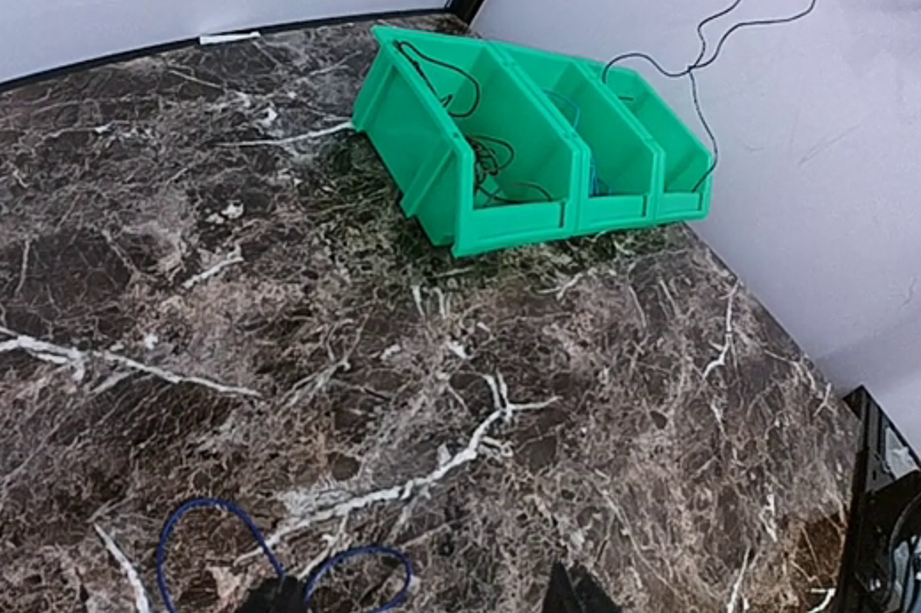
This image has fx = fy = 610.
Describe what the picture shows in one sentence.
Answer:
A green bin with three compartments and some thin cables sits on a dark marble-patterned surface near pale walls, with a looped blue cable in the foreground.
Ignoring left-right and up-down, how far ahead of the fingers along the approach axis is the green three-compartment bin at (516, 217) (cm)? A rough figure will do. Just the number.
Answer:
33
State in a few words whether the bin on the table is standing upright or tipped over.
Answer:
Standing upright
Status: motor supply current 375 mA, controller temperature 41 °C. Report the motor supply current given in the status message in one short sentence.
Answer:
The motor supply current is 375 mA.
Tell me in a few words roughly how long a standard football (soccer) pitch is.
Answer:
About 105 metres
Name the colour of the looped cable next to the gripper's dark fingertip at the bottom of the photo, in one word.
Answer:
Blue
